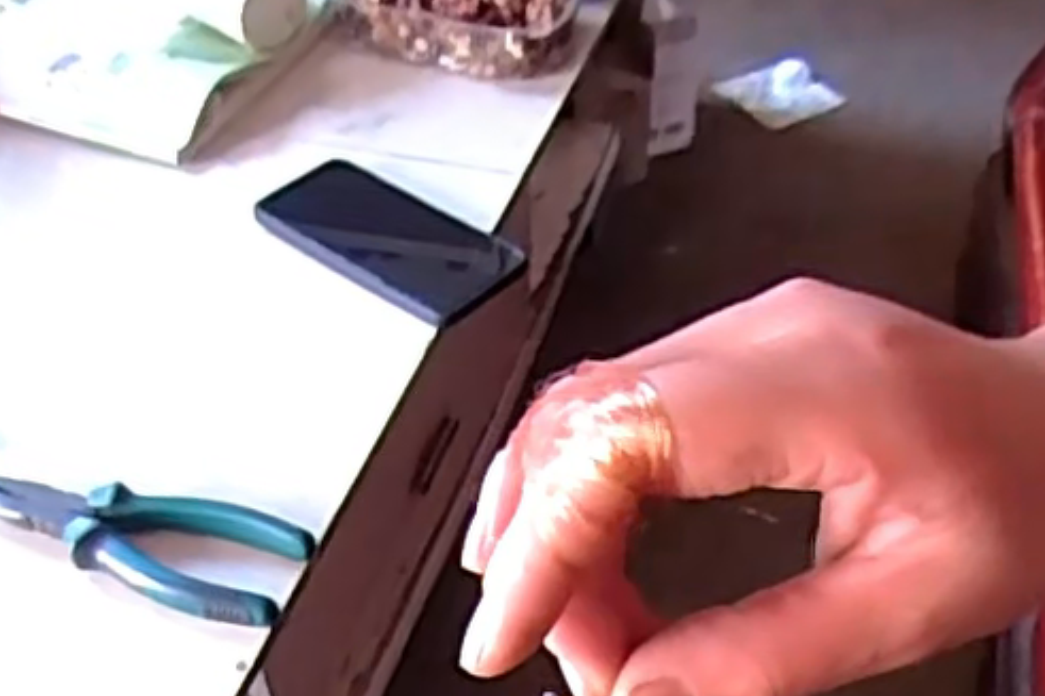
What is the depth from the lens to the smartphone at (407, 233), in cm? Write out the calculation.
Edge pixels: (280, 189), (492, 297)
Actual size across the view ~ 13.7 cm
Apparent size = sqrt((492 - 280)**2 + (297 - 189)**2) = 238 px
Focal length ~ 1260 px
Distance from the camera = focal length * actual size / apparent size = 1260 * 13.7 / 238 = 72.5 cm
